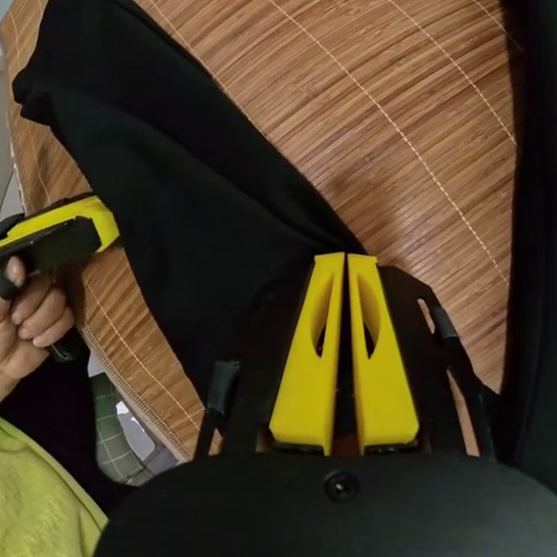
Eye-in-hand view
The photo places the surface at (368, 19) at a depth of 139 millimeters.
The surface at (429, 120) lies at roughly 142 millimeters from the camera.
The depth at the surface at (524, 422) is 135 millimeters.
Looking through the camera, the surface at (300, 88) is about 163 millimeters away.
